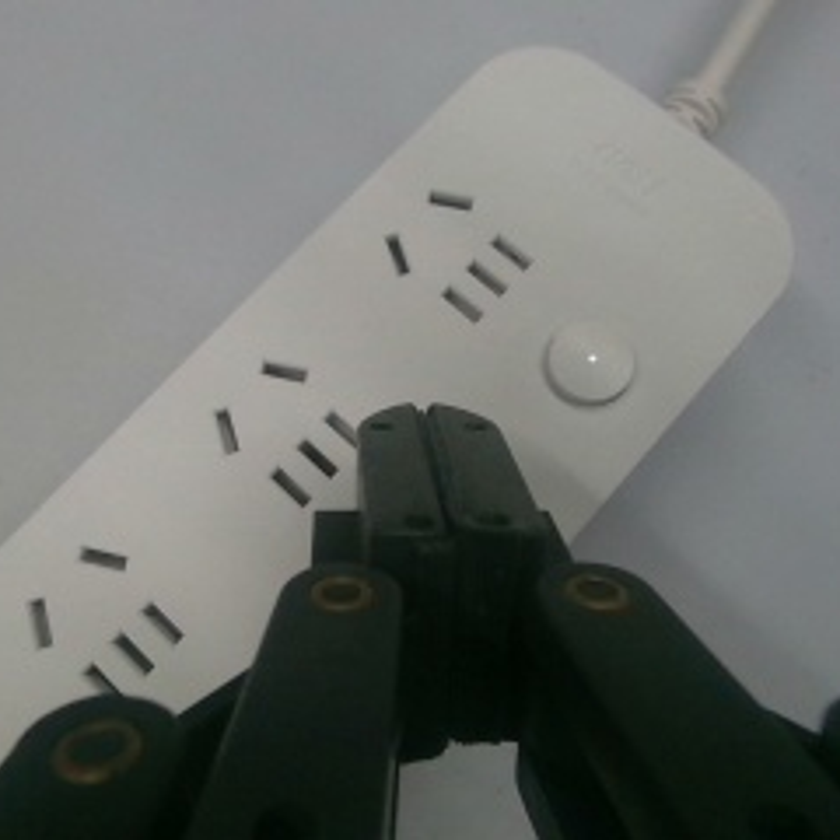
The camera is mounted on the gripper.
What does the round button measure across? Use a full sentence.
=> The width across the round button works out to 0.014 m.
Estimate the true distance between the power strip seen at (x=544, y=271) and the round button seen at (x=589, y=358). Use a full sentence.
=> The estimated distance from the round button seen at (x=589, y=358) to the power strip seen at (x=544, y=271) is 0.017 m.
